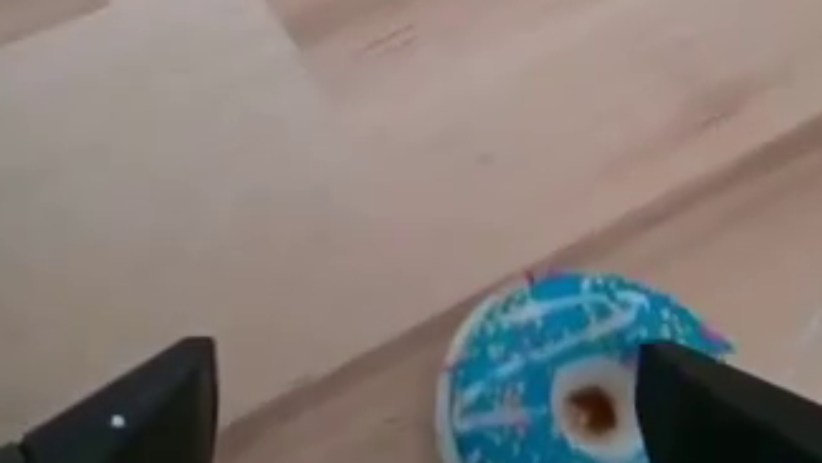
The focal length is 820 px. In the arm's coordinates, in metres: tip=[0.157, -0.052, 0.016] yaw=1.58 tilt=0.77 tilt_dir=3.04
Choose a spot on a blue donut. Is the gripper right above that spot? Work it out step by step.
Blue donut: at (577, 421)
Spot straight below the gripper: (395, 435)
Gap right in the image ≈ 0.026 m
Gap up in the image ≈ 0.000 m
Image right, in the arm's axes = (cos(yaw), sin(yaw)) = (cos(1.58), sin(1.58)) = (-0.009, 1.000)
Image up, in the arm's axes = (-sin(yaw), cos(yaw)) = (-1.000, -0.009)
Move = gap right × image right + gap up × image up = 0.026 × (-0.009, 1.000) + 0.000 × (-1.000, -0.009) = (0.000, 0.026) m
Target = tip + move = (0.157, -0.052) + (0.000, 0.026) = (0.157, -0.026) m
Distance to move = √(0.000² + 0.026²) = 0.026 m
Lined up (within 0.02 m)? 0.026 ≥ 0.02, so no
